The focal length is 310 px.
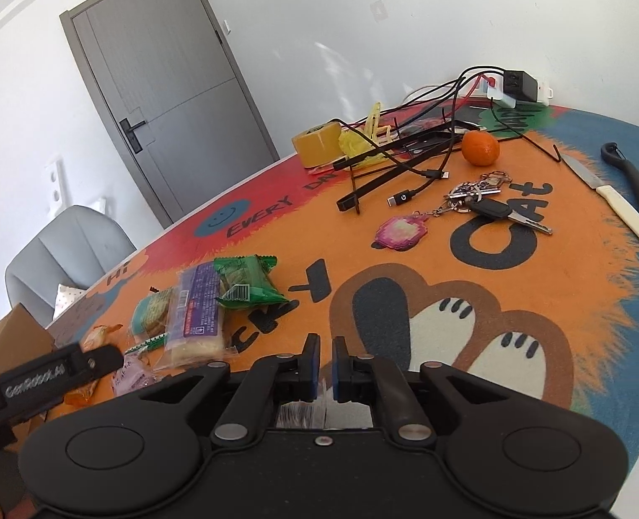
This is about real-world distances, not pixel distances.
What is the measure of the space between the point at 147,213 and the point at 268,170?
153.5cm

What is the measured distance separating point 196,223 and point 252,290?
30.9cm

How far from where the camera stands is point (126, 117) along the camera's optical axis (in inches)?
57.60

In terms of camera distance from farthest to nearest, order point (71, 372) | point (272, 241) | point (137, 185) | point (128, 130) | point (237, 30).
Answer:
point (137, 185), point (128, 130), point (237, 30), point (272, 241), point (71, 372)

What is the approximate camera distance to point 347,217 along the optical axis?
1.018 feet

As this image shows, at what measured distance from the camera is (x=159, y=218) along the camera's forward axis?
1.787 m

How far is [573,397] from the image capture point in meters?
0.101

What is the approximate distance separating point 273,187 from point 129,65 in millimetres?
1730

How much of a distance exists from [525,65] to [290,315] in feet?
1.983

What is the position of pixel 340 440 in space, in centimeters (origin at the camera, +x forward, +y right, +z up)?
(5.4, 0.4, -3.6)

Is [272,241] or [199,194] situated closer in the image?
[272,241]

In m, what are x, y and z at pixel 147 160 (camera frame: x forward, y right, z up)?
(1.630, -1.042, 0.606)

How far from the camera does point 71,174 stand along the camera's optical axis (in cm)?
140.2

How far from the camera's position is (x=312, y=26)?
2.845 feet

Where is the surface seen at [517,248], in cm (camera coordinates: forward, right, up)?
(19.0, 14.0, 0.8)

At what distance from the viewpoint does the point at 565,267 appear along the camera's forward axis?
0.159 m

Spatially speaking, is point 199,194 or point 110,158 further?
point 199,194

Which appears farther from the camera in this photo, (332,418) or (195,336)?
(195,336)

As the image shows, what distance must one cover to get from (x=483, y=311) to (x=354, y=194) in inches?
7.60

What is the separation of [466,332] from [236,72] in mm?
2043

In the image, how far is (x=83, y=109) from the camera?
1301mm

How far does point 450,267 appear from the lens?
0.667 ft

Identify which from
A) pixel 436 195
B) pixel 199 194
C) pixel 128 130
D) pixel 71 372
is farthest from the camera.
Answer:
pixel 199 194
